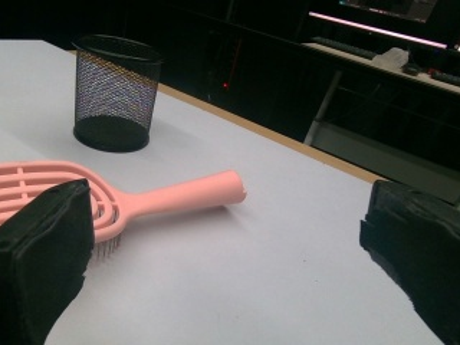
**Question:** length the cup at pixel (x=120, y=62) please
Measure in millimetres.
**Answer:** About 125mm.

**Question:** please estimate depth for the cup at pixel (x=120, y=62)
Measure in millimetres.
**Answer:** About 277mm.

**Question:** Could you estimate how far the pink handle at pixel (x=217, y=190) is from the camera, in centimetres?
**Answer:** About 25.0cm.

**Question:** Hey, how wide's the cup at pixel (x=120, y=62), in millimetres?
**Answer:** About 77mm.

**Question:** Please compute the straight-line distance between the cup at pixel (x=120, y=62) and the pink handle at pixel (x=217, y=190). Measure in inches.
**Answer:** About 5.7in.

